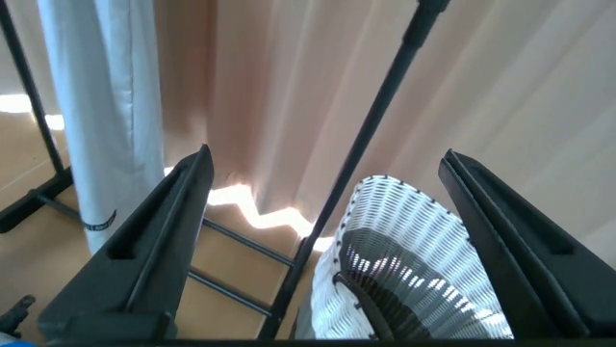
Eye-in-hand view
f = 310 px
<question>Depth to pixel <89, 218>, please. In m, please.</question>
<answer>0.457</answer>
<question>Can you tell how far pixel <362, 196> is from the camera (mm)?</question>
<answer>637</answer>
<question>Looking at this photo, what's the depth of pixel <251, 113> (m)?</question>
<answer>0.805</answer>
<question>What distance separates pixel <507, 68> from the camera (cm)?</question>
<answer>59.5</answer>
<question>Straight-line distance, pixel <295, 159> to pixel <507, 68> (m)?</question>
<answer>0.531</answer>
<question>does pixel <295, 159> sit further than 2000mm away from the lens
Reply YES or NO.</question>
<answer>NO</answer>
